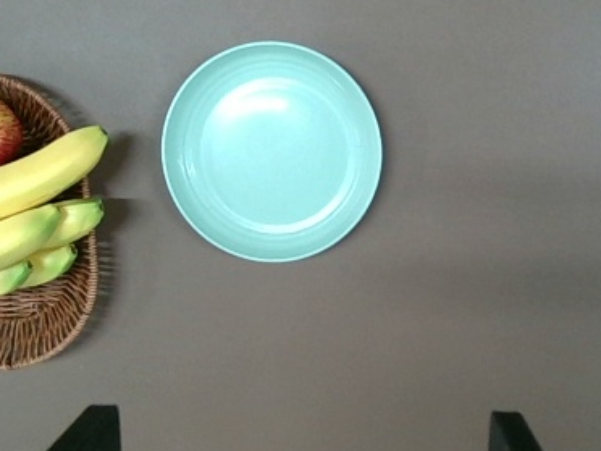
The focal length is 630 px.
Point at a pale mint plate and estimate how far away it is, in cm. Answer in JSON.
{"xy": [270, 152], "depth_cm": 58.2}
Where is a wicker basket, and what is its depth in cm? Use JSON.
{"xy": [2, 324], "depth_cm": 60.7}
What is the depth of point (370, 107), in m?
0.55
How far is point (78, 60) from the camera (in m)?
0.57
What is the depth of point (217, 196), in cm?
58.7
